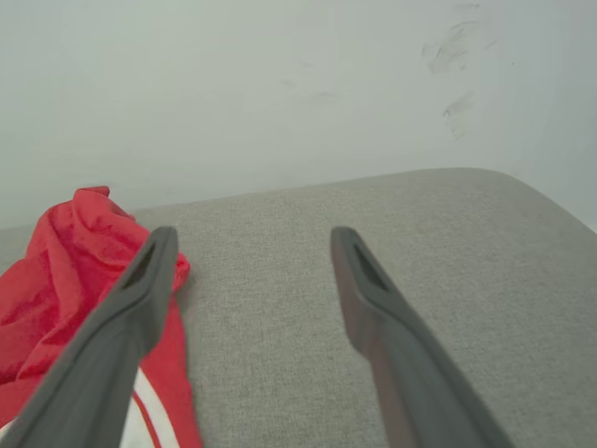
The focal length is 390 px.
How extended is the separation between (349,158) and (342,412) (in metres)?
0.47

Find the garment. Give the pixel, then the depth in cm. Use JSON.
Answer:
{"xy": [60, 314], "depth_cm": 27.8}

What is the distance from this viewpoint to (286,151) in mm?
627

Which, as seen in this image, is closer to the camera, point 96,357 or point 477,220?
point 96,357

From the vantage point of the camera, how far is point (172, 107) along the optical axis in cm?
55.9

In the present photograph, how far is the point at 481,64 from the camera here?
599mm

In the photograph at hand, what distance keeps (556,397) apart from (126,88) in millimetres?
581

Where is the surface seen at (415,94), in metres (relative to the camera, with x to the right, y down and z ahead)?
(0.176, -0.198, 0.608)

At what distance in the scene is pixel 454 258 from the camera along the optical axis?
353 mm

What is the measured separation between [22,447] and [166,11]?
22.06 inches

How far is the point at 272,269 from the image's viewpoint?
0.34 metres

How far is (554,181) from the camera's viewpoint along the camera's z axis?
2.419ft

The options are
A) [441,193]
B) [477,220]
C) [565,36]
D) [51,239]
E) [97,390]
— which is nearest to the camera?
[97,390]

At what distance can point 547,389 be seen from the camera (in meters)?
0.25

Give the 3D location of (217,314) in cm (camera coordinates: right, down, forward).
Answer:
(-6.4, 7.1, 30.1)

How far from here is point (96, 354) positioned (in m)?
0.07

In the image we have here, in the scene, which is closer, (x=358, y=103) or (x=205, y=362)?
(x=205, y=362)

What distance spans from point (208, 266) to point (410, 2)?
453mm
